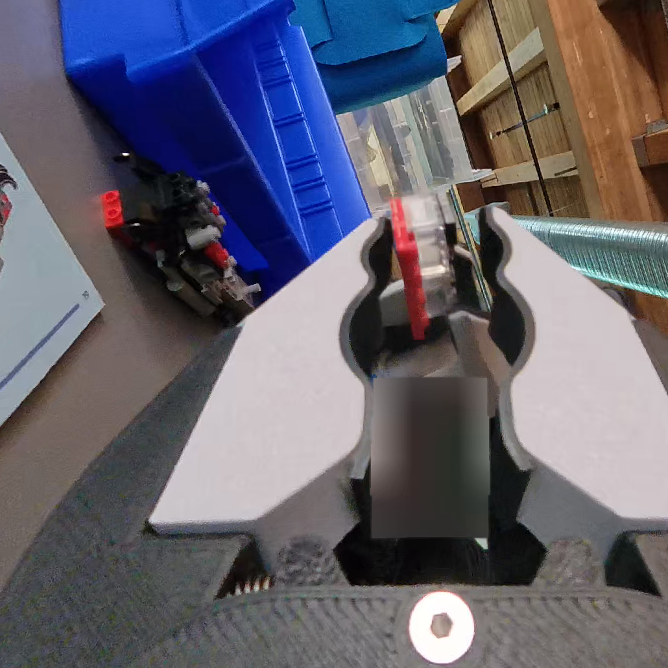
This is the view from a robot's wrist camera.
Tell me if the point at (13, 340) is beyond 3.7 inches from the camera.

Yes

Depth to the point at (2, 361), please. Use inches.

5.5 inches

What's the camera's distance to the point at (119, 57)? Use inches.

8.5 inches

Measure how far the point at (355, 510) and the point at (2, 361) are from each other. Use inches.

3.9 inches

